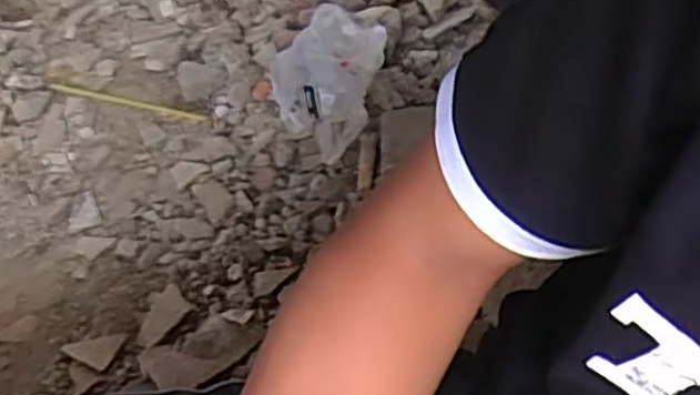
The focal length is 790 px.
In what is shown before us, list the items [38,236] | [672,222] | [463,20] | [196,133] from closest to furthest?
[672,222], [38,236], [196,133], [463,20]

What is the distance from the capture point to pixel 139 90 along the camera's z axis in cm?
99.0

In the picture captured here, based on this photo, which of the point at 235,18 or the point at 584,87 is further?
the point at 235,18

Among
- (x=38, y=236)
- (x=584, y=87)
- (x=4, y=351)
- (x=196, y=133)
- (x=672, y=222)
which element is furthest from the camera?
(x=196, y=133)

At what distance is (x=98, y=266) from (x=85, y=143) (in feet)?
0.645

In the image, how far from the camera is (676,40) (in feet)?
0.726

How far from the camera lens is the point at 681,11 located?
21.8 centimetres

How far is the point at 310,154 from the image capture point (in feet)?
2.909

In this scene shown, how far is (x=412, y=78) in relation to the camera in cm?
97.4

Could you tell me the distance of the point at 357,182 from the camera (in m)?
0.851

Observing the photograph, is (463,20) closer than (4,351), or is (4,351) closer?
(4,351)

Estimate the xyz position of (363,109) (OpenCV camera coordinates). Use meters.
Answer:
(0.015, -0.100, 0.890)

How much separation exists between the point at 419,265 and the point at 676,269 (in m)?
0.135

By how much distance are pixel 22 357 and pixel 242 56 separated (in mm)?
459

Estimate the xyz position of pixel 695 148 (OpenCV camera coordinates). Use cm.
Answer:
(9.5, -1.4, 21.5)

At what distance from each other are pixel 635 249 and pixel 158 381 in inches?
21.44

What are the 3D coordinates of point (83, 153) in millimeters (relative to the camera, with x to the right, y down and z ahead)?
(-315, -52, 931)

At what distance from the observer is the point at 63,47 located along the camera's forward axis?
1078mm

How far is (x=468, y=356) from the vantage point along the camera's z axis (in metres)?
0.384

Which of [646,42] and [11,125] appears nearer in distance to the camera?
[646,42]

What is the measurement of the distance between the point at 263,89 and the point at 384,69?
155 mm

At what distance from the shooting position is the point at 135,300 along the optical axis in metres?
0.774

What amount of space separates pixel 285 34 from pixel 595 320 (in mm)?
827
